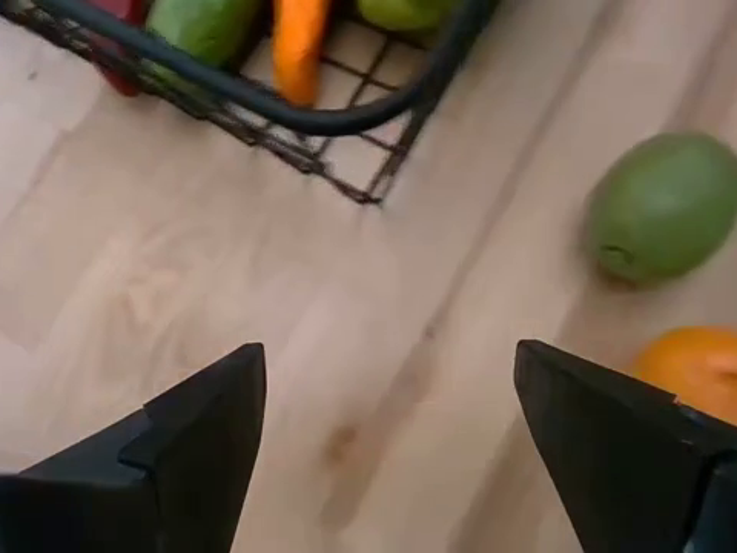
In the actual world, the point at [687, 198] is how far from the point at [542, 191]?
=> 57 mm.
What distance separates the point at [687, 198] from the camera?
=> 165 mm.
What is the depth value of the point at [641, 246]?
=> 174 mm.
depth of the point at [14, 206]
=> 221 mm.
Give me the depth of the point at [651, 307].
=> 201 mm.
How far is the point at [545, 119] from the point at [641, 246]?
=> 76 mm.
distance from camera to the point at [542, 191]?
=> 213 mm.
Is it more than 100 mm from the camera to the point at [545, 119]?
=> Yes.
